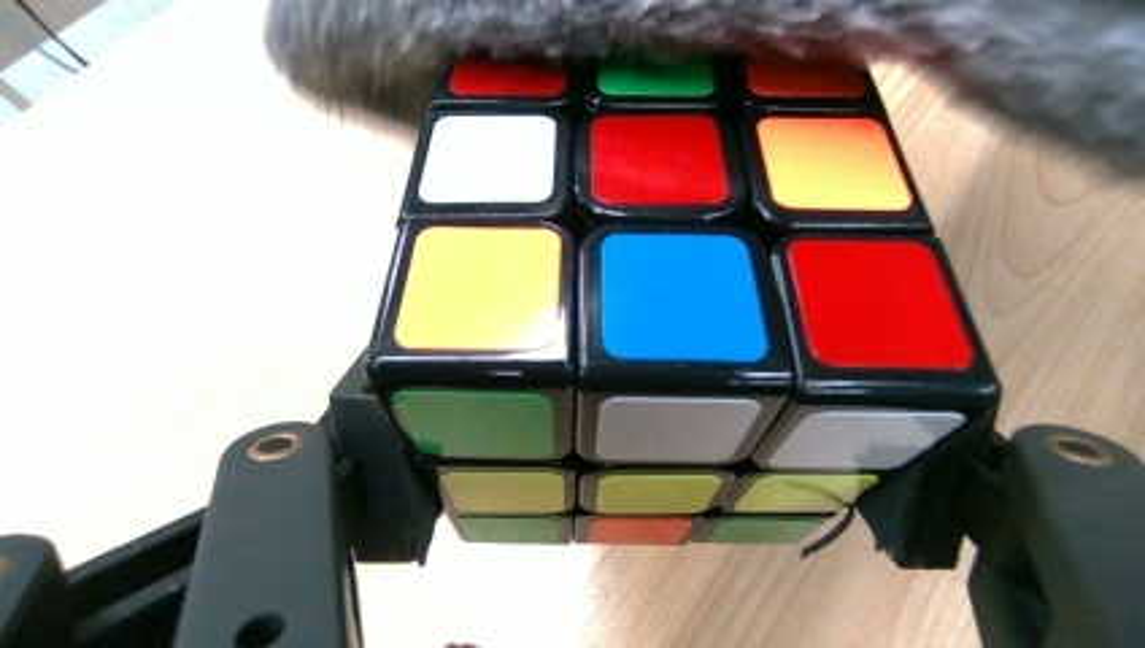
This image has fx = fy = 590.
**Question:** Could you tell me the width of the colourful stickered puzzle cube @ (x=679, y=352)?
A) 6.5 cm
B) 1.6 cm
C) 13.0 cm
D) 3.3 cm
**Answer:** A

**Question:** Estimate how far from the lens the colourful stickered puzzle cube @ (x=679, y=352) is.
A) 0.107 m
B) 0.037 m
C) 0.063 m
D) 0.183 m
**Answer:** C

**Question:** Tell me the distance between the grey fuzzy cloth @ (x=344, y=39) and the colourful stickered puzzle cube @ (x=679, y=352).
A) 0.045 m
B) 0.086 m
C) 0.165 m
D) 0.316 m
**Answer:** B

